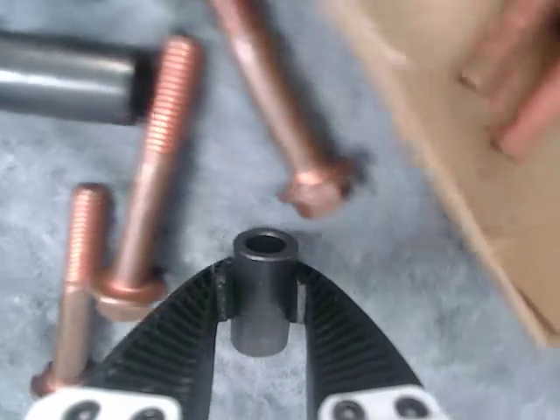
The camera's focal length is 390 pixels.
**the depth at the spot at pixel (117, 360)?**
0.084 meters

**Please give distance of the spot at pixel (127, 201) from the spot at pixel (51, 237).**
0.026 meters

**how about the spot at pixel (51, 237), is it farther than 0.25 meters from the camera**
no

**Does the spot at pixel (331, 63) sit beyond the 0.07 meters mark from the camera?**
yes

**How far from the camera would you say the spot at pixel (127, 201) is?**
0.112 meters

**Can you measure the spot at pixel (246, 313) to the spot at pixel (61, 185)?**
0.063 meters

